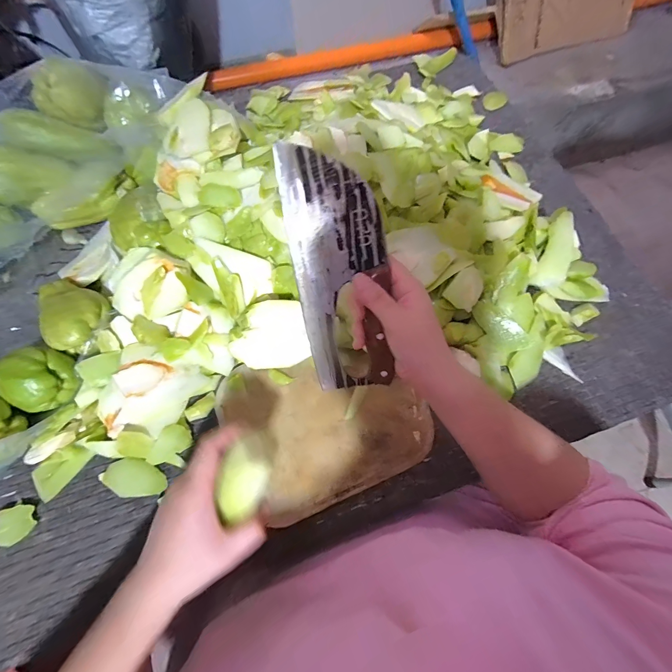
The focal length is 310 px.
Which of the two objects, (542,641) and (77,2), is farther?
(77,2)

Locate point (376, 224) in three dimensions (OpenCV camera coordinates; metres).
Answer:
(0.034, -0.094, 0.266)

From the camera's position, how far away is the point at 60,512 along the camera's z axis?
1.139 ft

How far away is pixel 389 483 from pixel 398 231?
30.6 centimetres

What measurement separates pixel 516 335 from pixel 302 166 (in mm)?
324

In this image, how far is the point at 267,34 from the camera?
1.131 metres

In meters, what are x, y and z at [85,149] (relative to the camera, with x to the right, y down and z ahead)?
(-0.386, -0.288, 0.486)

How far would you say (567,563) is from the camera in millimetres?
245

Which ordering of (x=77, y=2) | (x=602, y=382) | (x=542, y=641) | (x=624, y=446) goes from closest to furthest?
(x=542, y=641) → (x=602, y=382) → (x=77, y=2) → (x=624, y=446)

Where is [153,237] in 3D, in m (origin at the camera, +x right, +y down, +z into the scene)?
(-0.222, -0.120, 0.384)

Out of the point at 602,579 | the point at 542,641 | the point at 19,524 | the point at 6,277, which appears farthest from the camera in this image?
the point at 6,277

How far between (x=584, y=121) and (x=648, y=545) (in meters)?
1.505

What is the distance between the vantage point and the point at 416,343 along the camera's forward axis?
28.3 cm

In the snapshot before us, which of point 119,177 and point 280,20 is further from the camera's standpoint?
point 280,20

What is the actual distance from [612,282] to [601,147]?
1152mm

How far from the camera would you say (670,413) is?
0.885 metres

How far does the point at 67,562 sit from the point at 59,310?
0.899 feet

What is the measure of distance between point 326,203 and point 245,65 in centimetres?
133.6

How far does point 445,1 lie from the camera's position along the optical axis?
1028mm

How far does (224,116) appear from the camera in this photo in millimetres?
398

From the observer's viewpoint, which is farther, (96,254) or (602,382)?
(96,254)

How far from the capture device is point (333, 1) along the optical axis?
107.4cm

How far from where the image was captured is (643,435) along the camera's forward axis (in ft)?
3.423
